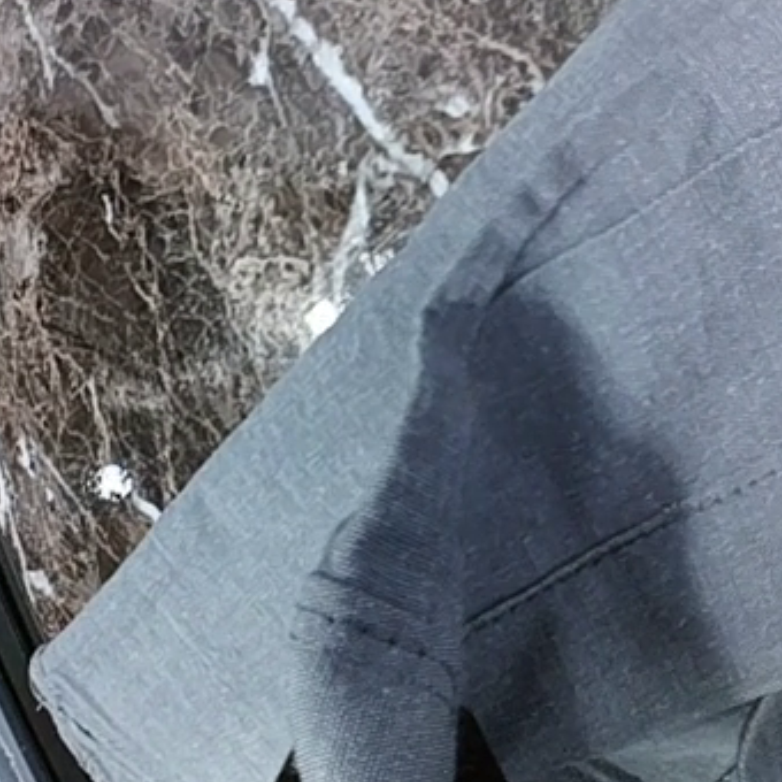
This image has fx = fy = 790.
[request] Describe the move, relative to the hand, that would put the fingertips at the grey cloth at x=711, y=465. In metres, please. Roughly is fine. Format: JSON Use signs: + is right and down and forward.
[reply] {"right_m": 0.05, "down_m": -0.02, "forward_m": 0.03}
